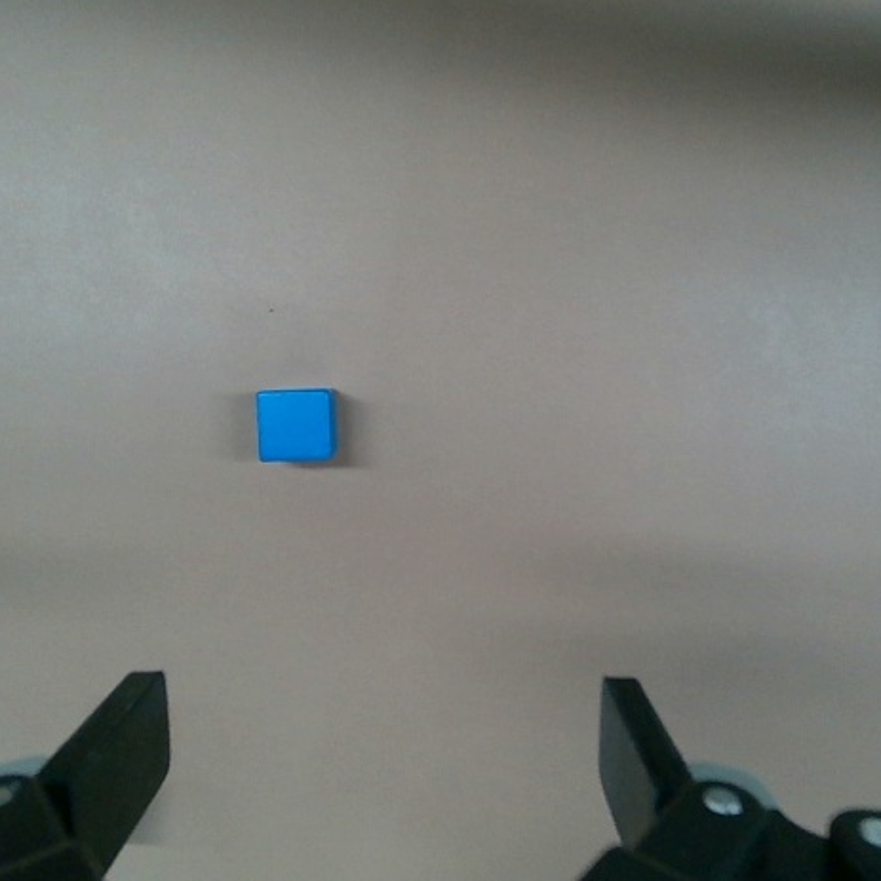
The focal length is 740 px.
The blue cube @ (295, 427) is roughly 2.1 inches across.
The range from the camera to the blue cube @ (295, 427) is 20.0 inches.
